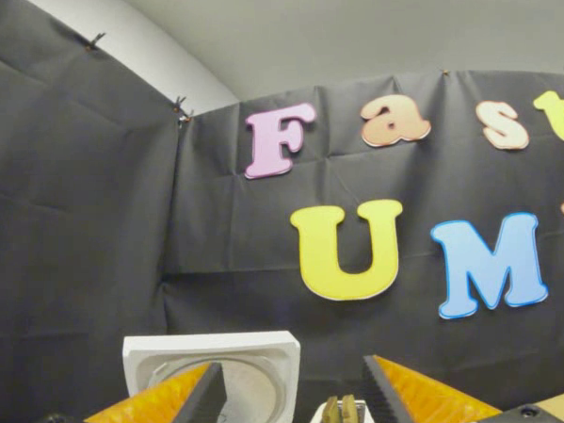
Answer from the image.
What is the depth value of pixel (542, 190)?
(A) 0.356 m (B) 0.690 m
=> B
Camera-to-pixel (489, 280) range?
(A) 0.447 m (B) 0.692 m (C) 1.653 m (D) 1.069 m
=> B
Out of pixel (252, 118) and pixel (245, 233), which one is the farther away?
(A) pixel (252, 118) (B) pixel (245, 233)
=> A
Give me the depth of pixel (451, 333).
(A) 0.375 m (B) 0.695 m
=> B
How far is pixel (383, 43) from where the picture was taken?
(A) 2.193 m (B) 4.653 m
=> A
What is the depth value of pixel (358, 34)?
(A) 2.150 m (B) 3.463 m (C) 8.983 m (D) 5.577 m
=> A
